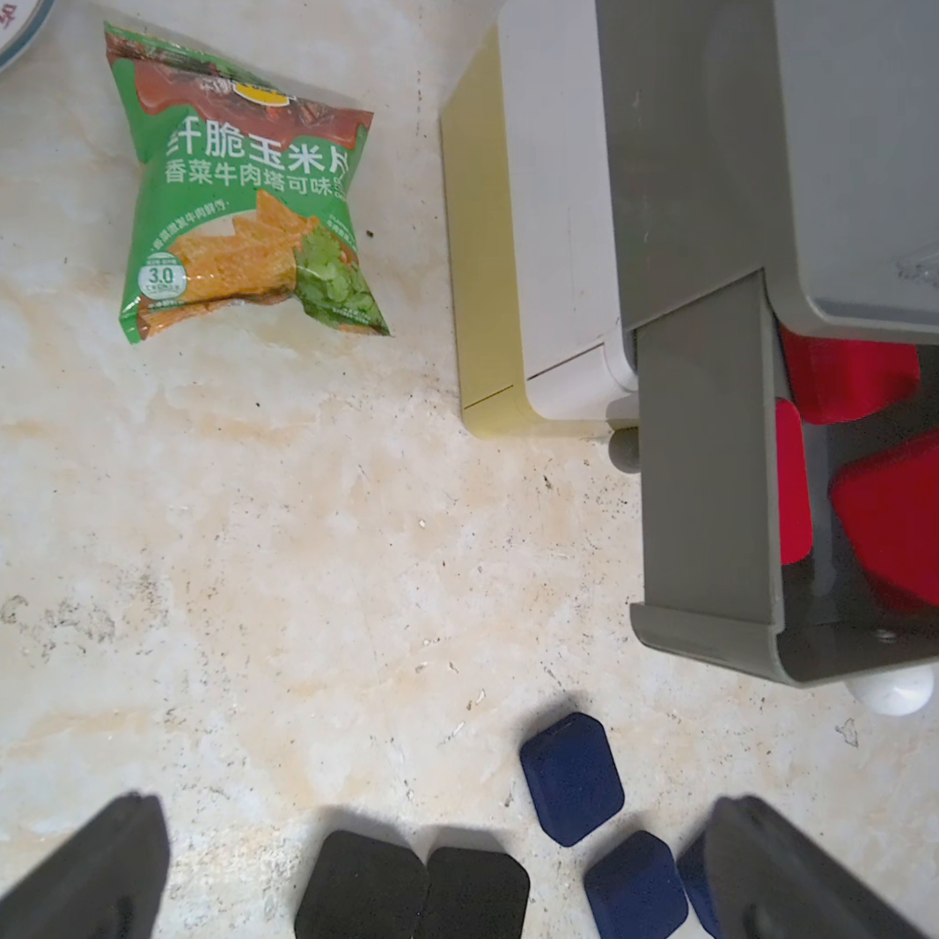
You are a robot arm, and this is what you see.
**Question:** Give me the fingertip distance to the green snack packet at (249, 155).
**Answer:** Estimated at 266 millimetres.

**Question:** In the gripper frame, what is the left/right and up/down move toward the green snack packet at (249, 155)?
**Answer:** It's 76 millimetres to the left and 90 millimetres up in the gripper's frame.

